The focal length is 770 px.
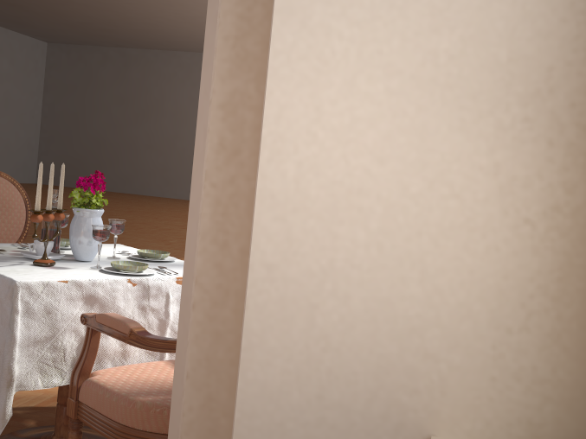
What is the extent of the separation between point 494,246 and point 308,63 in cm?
25

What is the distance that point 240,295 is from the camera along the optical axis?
3.20 feet

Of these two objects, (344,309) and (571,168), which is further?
(344,309)

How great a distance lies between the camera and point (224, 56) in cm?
97

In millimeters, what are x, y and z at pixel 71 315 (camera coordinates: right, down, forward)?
(-628, 273, 2182)

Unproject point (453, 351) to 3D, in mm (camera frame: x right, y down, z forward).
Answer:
(154, 126, 739)

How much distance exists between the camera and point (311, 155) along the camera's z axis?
2.50ft

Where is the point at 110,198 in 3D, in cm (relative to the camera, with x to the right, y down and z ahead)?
(-432, -50, 1814)

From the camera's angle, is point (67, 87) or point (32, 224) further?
point (67, 87)

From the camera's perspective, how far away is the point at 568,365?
0.72 meters

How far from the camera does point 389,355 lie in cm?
75

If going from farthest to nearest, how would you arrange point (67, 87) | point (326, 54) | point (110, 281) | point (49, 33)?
point (67, 87) > point (49, 33) > point (110, 281) > point (326, 54)

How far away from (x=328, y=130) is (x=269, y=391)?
27 cm

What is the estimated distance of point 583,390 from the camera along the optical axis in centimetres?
71

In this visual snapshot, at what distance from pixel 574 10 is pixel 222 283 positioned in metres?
0.52

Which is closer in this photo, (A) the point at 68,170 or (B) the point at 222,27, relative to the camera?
(B) the point at 222,27

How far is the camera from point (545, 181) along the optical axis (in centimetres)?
71

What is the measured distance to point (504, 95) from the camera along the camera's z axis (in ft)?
2.36

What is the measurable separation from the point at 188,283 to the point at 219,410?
17cm

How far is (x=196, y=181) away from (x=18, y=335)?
129 centimetres

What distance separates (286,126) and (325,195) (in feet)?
0.26

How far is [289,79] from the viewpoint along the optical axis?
76cm

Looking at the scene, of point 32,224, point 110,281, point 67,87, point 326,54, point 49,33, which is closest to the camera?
point 326,54
